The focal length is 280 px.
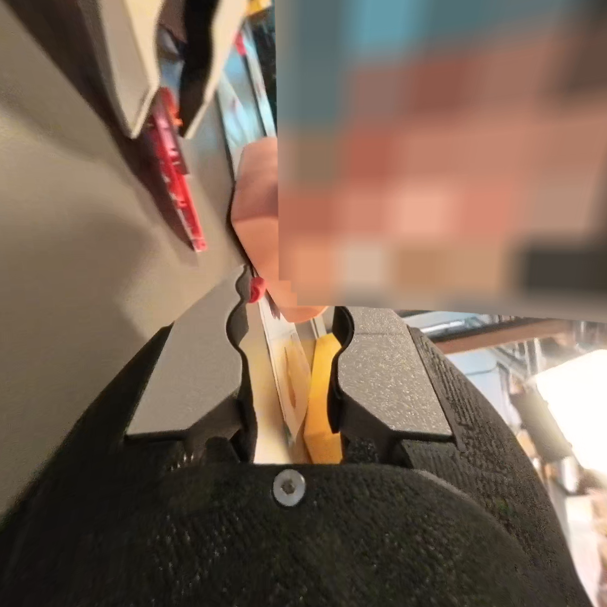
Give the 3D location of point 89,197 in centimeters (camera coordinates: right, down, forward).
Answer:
(-7.8, -3.9, 9.6)

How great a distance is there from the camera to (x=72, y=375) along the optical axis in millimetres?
79

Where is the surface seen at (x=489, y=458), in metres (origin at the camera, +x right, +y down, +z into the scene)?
(0.038, 0.032, 0.061)

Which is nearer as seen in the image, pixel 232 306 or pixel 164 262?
pixel 232 306

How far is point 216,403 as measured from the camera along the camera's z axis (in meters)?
0.07

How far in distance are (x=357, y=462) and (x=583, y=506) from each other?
547.9 cm

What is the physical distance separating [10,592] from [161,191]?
0.480ft

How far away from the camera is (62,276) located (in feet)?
0.27

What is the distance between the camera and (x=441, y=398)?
0.07 m

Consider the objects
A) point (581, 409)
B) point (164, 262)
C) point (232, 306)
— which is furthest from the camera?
point (581, 409)

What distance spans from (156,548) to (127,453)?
0.072ft

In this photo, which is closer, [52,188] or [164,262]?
[52,188]

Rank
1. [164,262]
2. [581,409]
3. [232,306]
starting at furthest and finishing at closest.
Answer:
[581,409] → [164,262] → [232,306]

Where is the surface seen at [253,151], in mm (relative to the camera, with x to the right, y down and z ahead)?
(-53, -159, 281)

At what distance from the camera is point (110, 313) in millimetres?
96

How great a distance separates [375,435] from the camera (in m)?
0.07

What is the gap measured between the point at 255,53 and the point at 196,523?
78.2cm

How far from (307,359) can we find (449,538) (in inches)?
14.38

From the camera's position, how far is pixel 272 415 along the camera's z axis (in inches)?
9.13

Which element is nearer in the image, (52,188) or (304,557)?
(304,557)

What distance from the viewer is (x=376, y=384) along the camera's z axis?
0.08 m

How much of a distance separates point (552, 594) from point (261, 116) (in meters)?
0.60

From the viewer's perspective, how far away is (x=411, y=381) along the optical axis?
0.08m
